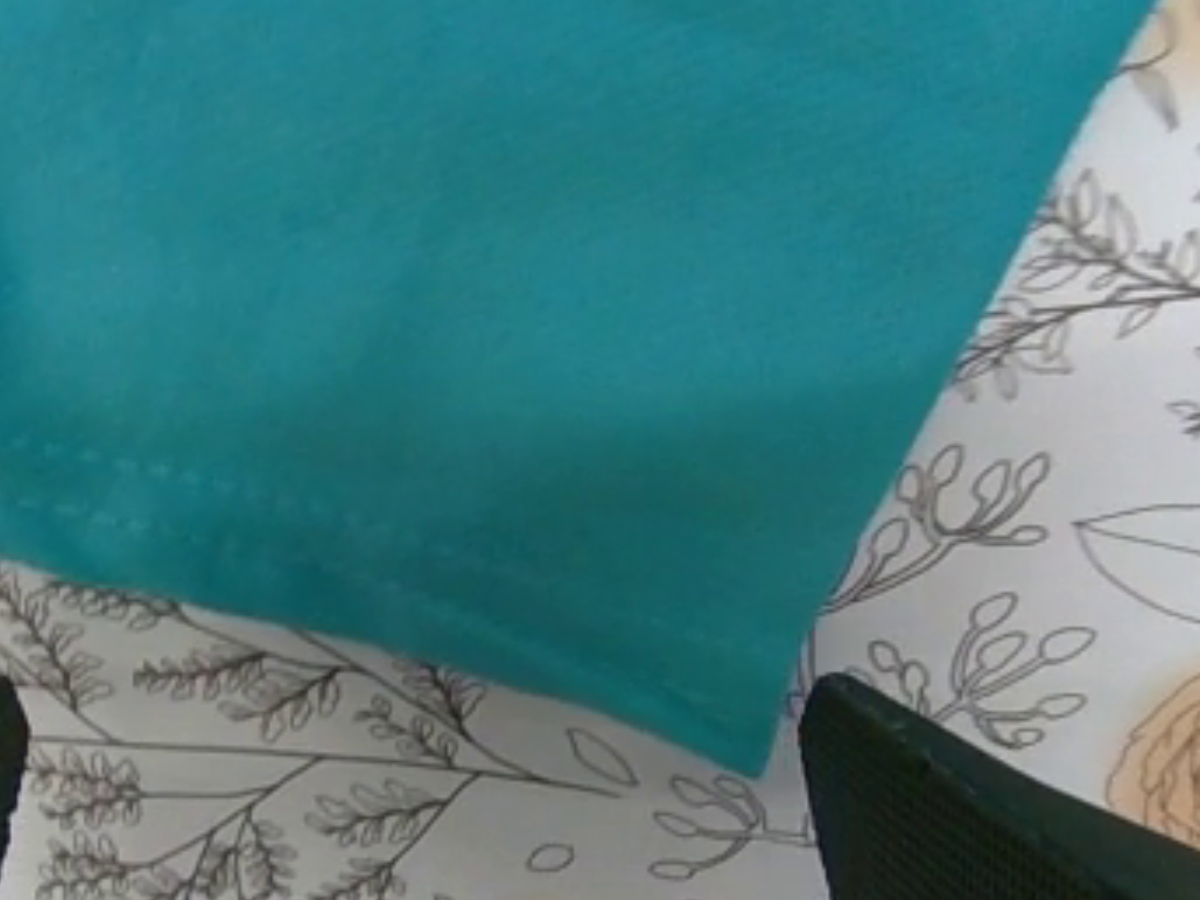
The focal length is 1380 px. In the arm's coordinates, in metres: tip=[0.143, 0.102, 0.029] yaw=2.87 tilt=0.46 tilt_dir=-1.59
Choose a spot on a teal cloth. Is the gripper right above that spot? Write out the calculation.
Teal cloth: pixel (407, 166)
Where the gripper would land: (425, 644)
Error right in the picture ≈ -0.002 m
Error up in the picture ≈ 0.056 m
Picture right, in the arm's axes = (cos(yaw), sin(yaw)) = (cos(2.87), sin(2.87)) = (-0.963, 0.268)
Picture up, in the arm's axes = (-sin(yaw), cos(yaw)) = (-0.268, -0.963)
Move = error right × picture right + error up × picture up = -0.002 × (-0.963, 0.268) + 0.056 × (-0.268, -0.963) = (-0.013, -0.054) m
New position = tip + move = (0.143, 0.102) + (-0.013, -0.054) = (0.130, 0.048) m
Length of the move = √((-0.013)² + (-0.054)²) = 0.056 m
Lined up (within 0.02 m)? 0.056 ≥ 0.02, so no
